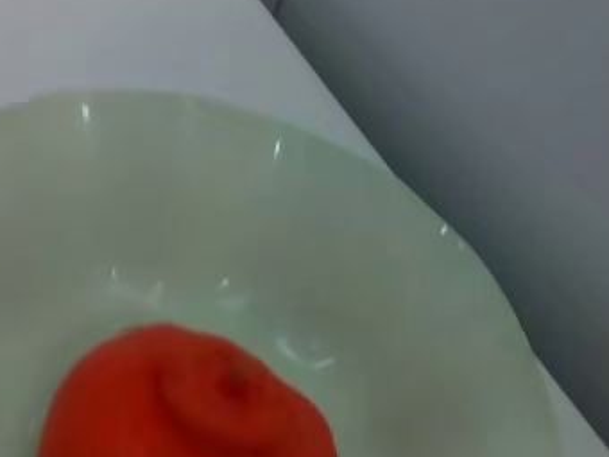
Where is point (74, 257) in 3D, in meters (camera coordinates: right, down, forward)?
(-0.075, 0.010, 0.363)

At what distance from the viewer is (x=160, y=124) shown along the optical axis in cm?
36.6

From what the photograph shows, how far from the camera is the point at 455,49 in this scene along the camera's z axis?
0.453m

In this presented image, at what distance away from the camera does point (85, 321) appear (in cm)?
36.0

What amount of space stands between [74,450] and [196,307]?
105 millimetres

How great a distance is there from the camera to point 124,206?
14.52 inches

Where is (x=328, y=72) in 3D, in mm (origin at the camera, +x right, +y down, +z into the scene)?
(12, -74, 524)

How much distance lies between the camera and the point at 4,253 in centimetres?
34.5

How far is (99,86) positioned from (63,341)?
128 mm

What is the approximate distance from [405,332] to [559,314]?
10.1 centimetres

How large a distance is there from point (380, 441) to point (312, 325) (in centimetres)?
4.9

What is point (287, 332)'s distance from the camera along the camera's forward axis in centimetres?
38.2

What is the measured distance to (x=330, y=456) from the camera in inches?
12.59

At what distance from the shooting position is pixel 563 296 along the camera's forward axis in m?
0.443

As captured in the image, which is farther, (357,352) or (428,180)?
(428,180)

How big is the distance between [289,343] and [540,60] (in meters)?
0.148

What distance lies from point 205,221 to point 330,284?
0.049 m

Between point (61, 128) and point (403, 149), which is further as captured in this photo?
point (403, 149)

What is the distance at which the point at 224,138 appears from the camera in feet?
1.228

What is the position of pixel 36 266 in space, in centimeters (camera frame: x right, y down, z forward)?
(-8.5, 1.2, 35.4)

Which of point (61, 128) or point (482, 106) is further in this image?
point (482, 106)
